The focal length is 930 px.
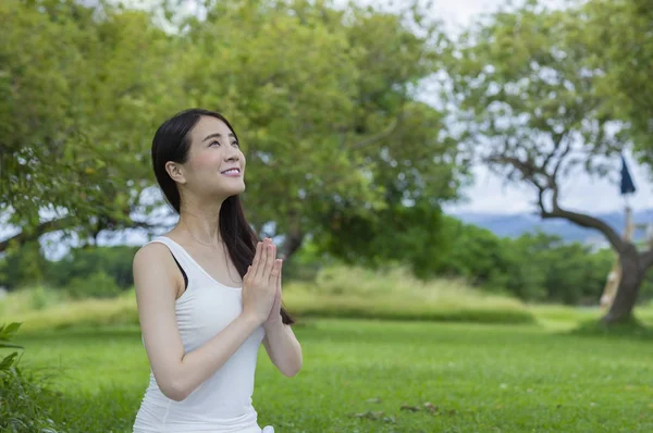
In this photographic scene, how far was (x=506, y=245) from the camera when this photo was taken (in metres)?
51.2

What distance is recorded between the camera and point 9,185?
21.7ft

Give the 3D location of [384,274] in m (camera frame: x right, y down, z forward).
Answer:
(2.29, 2.29, 36.53)

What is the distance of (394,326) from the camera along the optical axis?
25.8 m

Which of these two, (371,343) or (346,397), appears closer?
(346,397)

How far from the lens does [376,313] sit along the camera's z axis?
31.4m

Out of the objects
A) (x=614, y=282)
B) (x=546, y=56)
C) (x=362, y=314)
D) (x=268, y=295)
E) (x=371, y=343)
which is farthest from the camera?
(x=614, y=282)

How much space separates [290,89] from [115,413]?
1234 cm

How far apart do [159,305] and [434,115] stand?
22.4 meters

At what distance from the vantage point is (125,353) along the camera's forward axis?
16.5 metres

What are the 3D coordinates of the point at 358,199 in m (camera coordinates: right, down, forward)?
(0.82, -0.43, 23.84)

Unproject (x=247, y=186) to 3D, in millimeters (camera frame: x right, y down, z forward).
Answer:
(-1743, -661, 20516)

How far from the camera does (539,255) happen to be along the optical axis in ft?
163

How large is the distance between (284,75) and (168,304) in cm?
1692

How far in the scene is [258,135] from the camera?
60.2ft

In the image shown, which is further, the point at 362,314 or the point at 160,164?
the point at 362,314

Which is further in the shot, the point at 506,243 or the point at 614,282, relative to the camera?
the point at 506,243

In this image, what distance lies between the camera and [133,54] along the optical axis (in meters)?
20.8

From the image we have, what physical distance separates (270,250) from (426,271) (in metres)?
32.3

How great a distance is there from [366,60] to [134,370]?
44.1ft

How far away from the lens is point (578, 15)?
78.0ft

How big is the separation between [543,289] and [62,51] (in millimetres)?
36154

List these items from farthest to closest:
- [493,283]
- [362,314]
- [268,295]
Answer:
[493,283], [362,314], [268,295]
